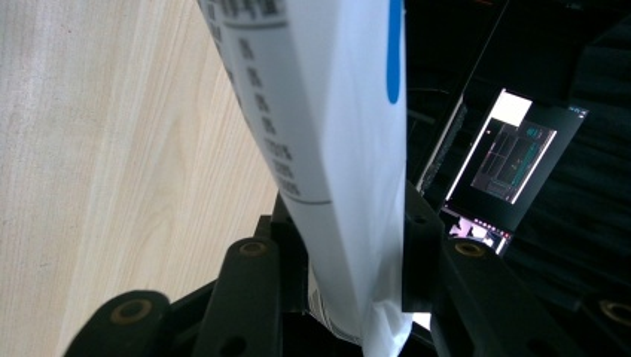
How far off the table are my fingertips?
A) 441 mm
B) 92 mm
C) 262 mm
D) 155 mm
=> D
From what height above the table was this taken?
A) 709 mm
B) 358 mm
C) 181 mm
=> C
